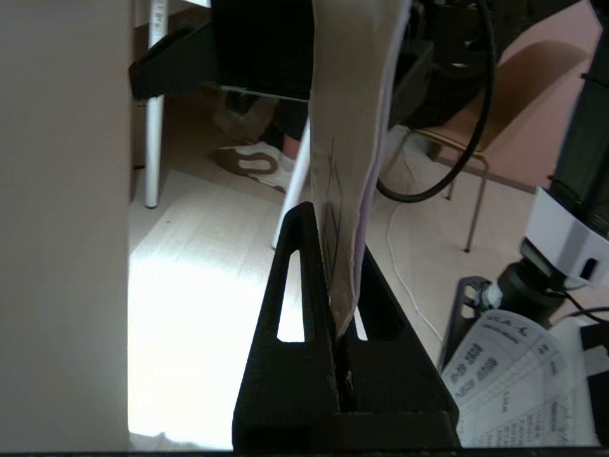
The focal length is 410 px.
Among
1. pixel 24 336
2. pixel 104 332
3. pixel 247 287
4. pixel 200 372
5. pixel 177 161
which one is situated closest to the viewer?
pixel 24 336

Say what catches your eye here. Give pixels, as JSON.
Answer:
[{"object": "card", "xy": [347, 158]}]

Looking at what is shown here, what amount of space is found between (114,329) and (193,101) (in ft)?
5.448

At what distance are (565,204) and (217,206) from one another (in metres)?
1.160

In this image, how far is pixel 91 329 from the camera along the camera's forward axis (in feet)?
1.576

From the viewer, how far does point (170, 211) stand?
1.388 meters

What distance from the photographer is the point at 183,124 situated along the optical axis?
182.0cm

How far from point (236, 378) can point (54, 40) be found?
905mm

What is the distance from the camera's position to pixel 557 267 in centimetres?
54.7

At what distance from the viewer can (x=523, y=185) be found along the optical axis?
7.774 ft

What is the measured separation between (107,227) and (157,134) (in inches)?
34.76

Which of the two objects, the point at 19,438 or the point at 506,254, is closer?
the point at 19,438

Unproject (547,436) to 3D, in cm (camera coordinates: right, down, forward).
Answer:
(16.4, 14.1, 28.2)

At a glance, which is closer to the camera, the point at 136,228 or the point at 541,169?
the point at 136,228

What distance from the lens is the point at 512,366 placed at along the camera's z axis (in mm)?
342

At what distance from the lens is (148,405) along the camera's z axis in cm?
89.7

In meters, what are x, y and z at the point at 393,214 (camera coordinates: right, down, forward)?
(0.371, -0.056, 1.753)

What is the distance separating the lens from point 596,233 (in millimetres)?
500
